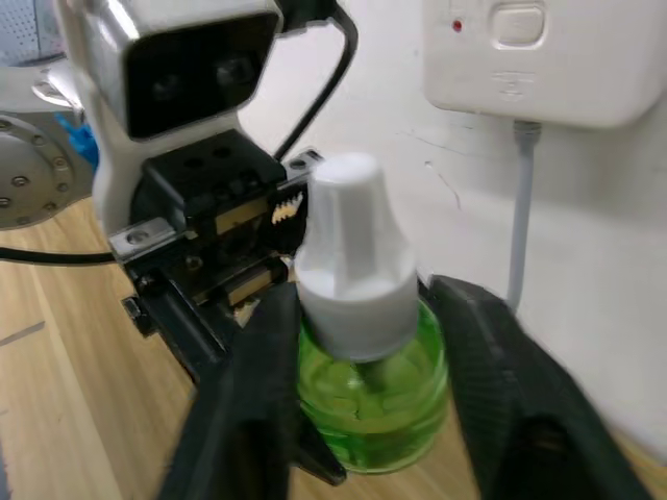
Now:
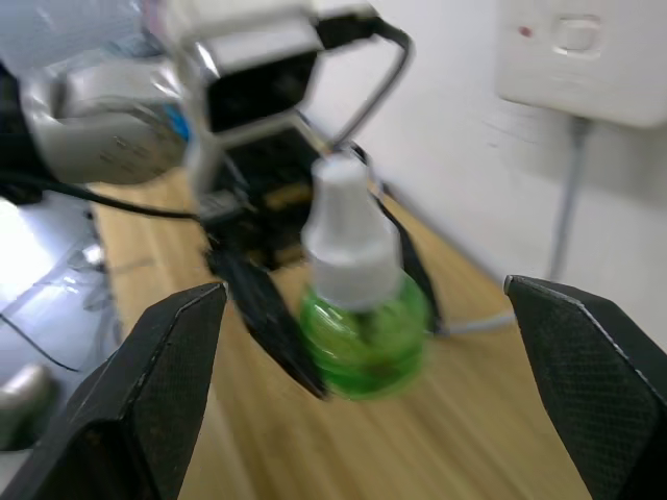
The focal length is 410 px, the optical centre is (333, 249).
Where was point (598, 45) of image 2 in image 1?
[544, 34]
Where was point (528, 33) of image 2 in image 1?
[460, 28]
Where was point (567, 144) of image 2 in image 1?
[511, 155]
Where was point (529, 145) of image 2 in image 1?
[469, 159]
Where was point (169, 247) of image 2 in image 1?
[66, 306]
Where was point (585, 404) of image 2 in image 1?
on the gripper
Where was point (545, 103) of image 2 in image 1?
[487, 108]
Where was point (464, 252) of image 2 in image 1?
hidden
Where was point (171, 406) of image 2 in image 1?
on the gripper
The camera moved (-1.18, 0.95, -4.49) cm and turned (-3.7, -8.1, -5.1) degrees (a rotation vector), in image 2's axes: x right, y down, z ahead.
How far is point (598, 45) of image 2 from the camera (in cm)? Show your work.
Match in image 1: (544, 34)
Lens distortion: small
With the camera's turn undone = (544, 34) rotated by (3.7, 8.1, 5.1) degrees = (657, 1)
Shift in x = 657 - 598 = 59 px
Pixels from centre = 657 - 333 = 324 px
Depth = (focal length × move right - pixels from centre × move ahead) / shift = (410 × (-1.18) - 324 × (-4.49)) / 59 = (-483.8 - (-1454.76)) / 59 = 970.96 / 59 = 16.5 cm
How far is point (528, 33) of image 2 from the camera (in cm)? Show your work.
Match in image 1: (460, 28)
Lens distortion: small
With the camera's turn undone = (460, 28) rotated by (3.7, 8.1, 5.1) degrees = (556, -6)
Shift in y = -6 - 33 = -39 px
Pixels from centre = -6 - 249 = -255 px
Depth = (focal length × move down - pixels from centre × move ahead) / shift = (410 × 0.95 - (-255) × (-4.49)) / (-39) = (389.5 - 1144.95) / (-39) = -755.45 / (-39) = 19.4 cm
